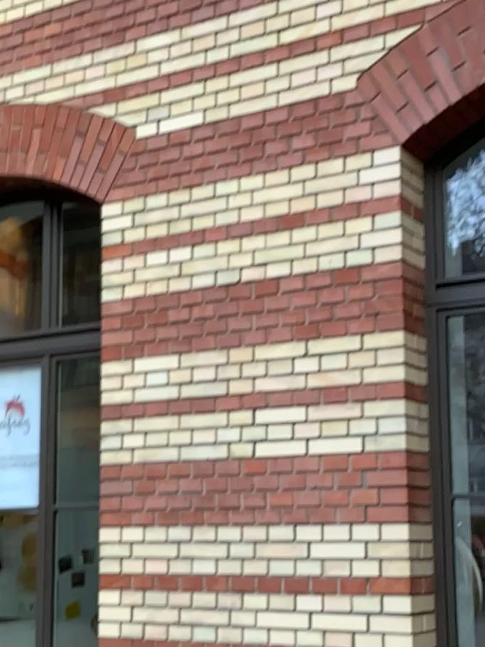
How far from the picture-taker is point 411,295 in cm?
458

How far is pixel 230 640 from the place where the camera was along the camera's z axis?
4.75 meters

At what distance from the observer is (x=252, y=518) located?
4.79 meters

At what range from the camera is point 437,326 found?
15.1ft

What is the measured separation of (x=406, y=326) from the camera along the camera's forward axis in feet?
14.9

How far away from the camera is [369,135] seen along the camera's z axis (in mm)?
4784

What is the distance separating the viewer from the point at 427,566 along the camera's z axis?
14.4 ft

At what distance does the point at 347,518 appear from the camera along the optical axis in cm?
454
